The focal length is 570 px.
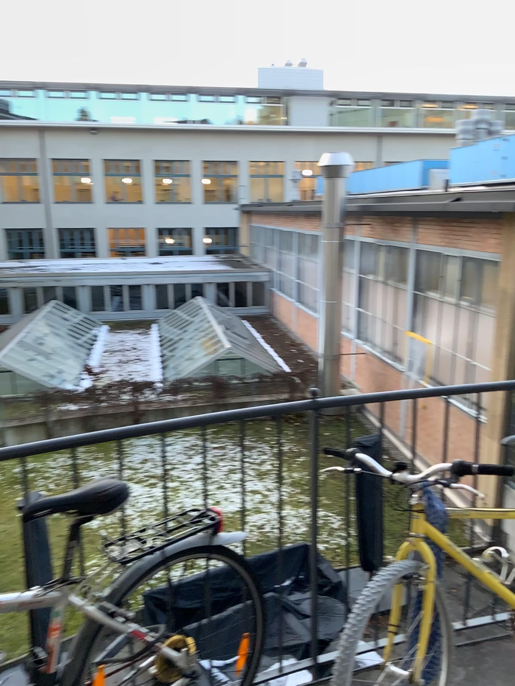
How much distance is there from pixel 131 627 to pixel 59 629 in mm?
200

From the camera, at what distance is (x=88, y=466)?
160cm

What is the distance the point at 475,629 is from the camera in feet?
7.12

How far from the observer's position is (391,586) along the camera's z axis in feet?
5.71

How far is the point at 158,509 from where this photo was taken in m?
1.69

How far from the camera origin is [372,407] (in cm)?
193

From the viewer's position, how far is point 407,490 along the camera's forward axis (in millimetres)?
1791

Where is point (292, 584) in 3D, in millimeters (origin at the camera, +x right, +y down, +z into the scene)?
(123, 850, 1940)

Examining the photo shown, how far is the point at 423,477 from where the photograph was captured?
1.68m

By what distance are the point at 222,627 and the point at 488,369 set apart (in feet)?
4.07

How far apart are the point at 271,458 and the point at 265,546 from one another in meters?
0.31

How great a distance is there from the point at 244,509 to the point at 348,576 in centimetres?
49

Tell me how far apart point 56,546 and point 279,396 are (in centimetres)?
77

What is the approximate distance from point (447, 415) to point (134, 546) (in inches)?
45.0

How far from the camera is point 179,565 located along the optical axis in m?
1.69

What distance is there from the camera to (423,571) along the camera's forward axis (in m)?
1.79

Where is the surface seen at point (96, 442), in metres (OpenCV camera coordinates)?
(-0.45, 0.30, 1.60)

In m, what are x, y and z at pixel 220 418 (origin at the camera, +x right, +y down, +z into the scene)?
(-0.11, 0.25, 1.74)
